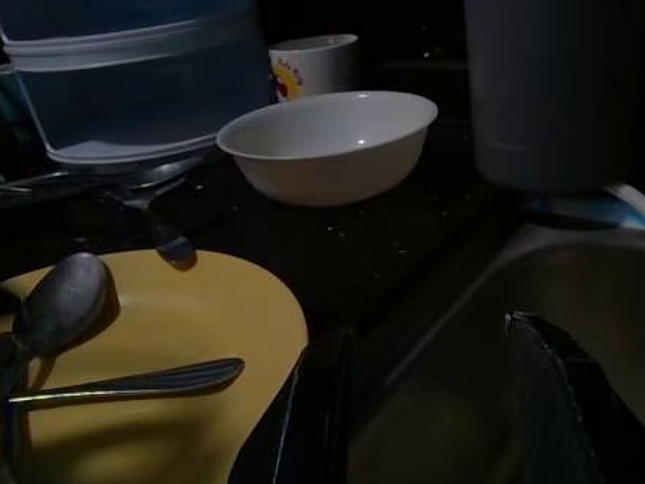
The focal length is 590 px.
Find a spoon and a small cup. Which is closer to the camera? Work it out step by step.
Spoon: pixel (64, 306), depth: about 28.1 cm
Small cup: pixel (309, 65), depth: about 51.7 cm
Compare the depths: 28.1 < 51.7
Answer: spoon
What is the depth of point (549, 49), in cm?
34.8
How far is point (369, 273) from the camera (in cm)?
32.0
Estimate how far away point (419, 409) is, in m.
0.31
